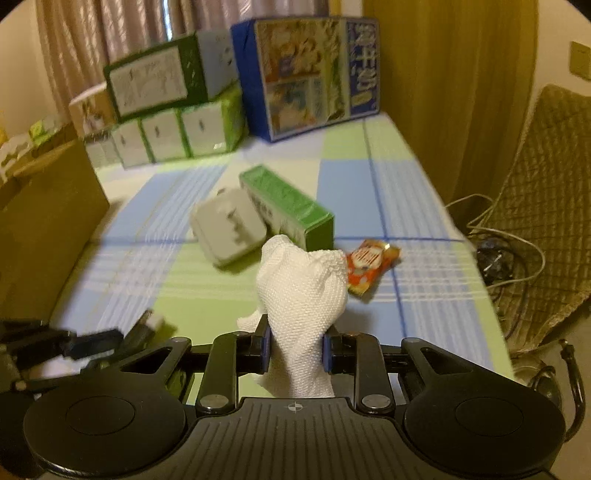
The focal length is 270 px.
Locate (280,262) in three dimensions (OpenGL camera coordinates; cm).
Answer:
(-0.7, -0.3, -13.8)

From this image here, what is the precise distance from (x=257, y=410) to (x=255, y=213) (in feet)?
0.729

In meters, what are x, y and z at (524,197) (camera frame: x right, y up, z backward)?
(0.599, 0.152, -0.520)

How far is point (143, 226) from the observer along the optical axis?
0.334 metres

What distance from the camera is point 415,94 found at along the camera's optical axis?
1.783 feet

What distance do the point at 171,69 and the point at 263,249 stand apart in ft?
1.302

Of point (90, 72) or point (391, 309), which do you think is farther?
point (90, 72)

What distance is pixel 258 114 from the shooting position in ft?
1.436

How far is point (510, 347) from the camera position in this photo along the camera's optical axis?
0.470 m

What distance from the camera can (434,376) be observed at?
6.3 centimetres

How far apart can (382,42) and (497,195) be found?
0.600 meters

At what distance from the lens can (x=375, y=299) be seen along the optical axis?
0.746ft

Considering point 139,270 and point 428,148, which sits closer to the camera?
point 139,270

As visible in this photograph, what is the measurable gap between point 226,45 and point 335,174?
0.360 m

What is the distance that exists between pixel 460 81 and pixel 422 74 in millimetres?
110

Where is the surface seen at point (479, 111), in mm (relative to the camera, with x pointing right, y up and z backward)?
(498, 388, -545)

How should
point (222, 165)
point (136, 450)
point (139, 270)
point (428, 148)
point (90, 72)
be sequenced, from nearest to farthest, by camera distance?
point (136, 450)
point (139, 270)
point (222, 165)
point (428, 148)
point (90, 72)

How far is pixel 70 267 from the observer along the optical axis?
28.1 cm

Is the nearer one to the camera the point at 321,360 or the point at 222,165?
the point at 321,360

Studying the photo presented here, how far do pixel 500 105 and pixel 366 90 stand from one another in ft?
1.394

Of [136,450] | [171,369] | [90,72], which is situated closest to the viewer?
[136,450]

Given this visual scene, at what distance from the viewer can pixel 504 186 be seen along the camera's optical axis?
0.597m

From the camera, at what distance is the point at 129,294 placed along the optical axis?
25.3 cm
